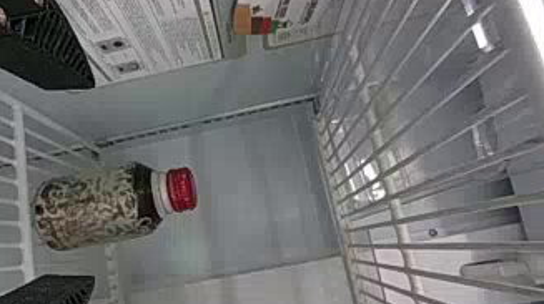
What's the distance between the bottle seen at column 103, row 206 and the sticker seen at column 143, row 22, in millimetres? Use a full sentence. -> The vector from the bottle seen at column 103, row 206 to the sticker seen at column 143, row 22 has a length of 140 millimetres.
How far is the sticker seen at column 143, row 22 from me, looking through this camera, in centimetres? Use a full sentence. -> The z-distance from the camera to the sticker seen at column 143, row 22 is 25.1 centimetres.
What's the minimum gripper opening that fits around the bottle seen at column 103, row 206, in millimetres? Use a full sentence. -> From the image, the width of the bottle seen at column 103, row 206 is estimated at 58 millimetres.
